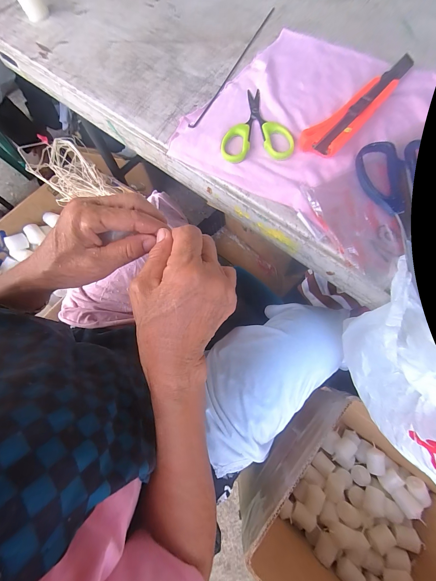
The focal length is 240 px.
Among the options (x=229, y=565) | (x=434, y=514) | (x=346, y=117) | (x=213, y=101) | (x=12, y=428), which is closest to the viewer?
(x=12, y=428)

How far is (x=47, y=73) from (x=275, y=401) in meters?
0.575

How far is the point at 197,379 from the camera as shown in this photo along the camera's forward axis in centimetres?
19.2

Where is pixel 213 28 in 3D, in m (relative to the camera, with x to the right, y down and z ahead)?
(-0.006, -0.385, 0.355)

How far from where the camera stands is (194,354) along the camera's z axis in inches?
7.37

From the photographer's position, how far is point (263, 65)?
29.8cm

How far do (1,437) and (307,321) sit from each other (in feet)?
1.038

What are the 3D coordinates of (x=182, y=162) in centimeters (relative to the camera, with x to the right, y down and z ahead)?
(-4.1, -15.0, 28.5)

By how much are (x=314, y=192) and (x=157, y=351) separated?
0.658 ft

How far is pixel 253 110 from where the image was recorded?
288mm

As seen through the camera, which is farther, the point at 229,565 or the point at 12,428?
the point at 229,565

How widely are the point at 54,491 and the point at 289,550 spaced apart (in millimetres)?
550

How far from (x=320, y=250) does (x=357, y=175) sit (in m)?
0.091

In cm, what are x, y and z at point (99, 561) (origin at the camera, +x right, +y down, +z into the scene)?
(-5.8, 13.4, 12.0)

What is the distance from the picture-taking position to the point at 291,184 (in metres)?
0.248

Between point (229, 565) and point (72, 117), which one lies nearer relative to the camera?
point (229, 565)

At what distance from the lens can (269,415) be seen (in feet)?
1.023

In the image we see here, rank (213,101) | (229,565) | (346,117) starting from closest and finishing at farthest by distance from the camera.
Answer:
(346,117), (213,101), (229,565)

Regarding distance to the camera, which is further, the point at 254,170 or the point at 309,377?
the point at 309,377

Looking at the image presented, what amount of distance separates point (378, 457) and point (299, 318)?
475mm

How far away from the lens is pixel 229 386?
12.99 inches

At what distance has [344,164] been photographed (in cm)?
25.4

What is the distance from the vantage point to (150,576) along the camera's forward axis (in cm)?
16.0
